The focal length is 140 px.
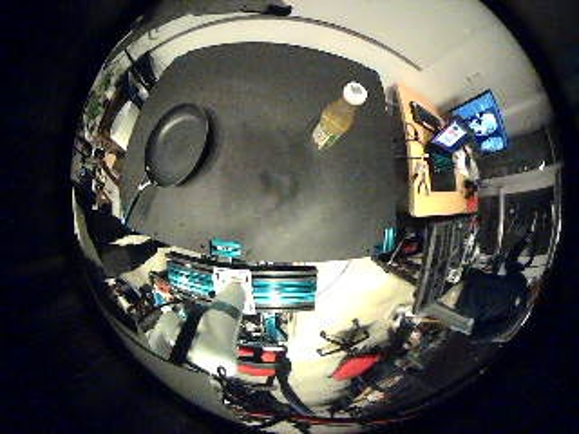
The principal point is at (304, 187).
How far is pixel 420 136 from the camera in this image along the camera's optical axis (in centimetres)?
58.3

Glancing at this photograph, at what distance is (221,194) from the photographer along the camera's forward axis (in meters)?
0.33

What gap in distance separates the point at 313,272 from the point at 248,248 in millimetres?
251

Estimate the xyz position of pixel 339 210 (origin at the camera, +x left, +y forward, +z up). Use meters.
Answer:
(-0.067, 0.398, -0.088)

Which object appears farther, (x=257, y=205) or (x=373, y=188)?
(x=373, y=188)

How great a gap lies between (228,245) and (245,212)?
10.3 centimetres

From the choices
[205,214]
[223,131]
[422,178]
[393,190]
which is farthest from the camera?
[422,178]

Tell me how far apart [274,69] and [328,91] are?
23.7 cm

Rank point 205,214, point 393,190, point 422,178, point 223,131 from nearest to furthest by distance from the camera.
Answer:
point 205,214 < point 223,131 < point 393,190 < point 422,178

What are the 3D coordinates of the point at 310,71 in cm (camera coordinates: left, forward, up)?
(2.7, 46.9, 44.7)

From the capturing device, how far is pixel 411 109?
596 mm

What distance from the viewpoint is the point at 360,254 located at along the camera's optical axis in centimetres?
38.9

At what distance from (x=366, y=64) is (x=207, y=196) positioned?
0.91 m

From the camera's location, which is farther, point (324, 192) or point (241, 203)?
point (324, 192)

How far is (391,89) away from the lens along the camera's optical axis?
0.70 metres

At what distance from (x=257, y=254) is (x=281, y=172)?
0.23m

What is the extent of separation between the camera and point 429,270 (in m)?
0.40

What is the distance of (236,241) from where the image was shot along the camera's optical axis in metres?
0.31

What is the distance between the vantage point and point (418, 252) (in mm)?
1054

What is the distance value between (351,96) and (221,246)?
475mm

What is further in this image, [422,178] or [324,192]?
[422,178]

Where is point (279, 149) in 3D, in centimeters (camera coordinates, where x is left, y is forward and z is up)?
(10.8, 38.9, 9.3)

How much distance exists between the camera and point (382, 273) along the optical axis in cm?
113.5
